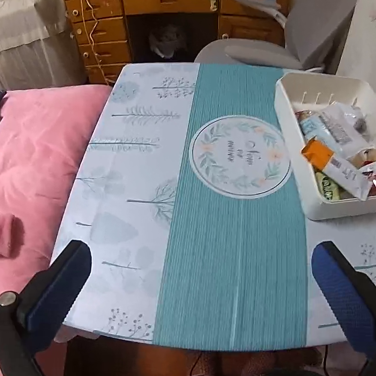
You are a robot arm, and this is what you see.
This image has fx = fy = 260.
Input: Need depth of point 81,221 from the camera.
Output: 17.9 in
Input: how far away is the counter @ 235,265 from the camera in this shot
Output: 15.9 in
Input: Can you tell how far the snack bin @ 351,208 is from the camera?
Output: 15.0 in
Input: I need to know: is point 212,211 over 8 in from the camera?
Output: yes
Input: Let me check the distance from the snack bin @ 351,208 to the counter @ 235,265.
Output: 8.5 in
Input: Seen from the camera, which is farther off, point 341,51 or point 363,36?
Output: point 341,51
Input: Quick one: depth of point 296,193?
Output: 18.1 in
